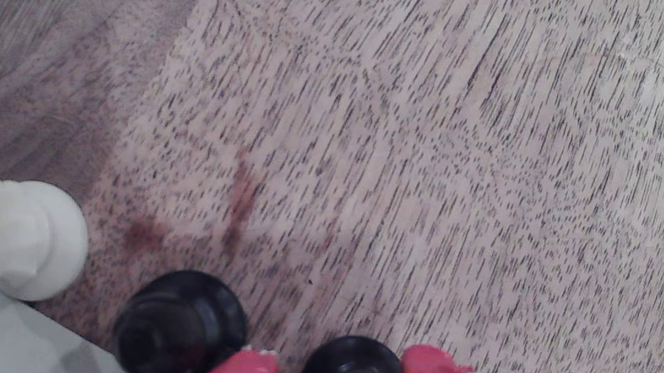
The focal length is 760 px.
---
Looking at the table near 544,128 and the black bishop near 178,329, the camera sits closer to the black bishop.
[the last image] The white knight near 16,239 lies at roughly one hundred eight millimetres from the camera.
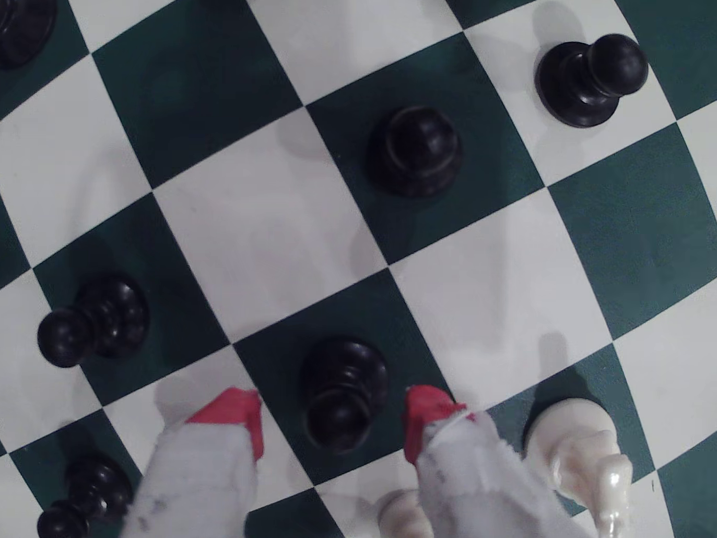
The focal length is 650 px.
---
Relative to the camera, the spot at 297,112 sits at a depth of one hundred twenty-eight millimetres.
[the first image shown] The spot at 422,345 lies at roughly one hundred eighteen millimetres from the camera.
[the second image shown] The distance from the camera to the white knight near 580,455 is one hundred eleven millimetres.
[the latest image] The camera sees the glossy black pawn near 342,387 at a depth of one hundred nine millimetres.
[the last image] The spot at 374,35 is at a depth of one hundred twenty-five millimetres.
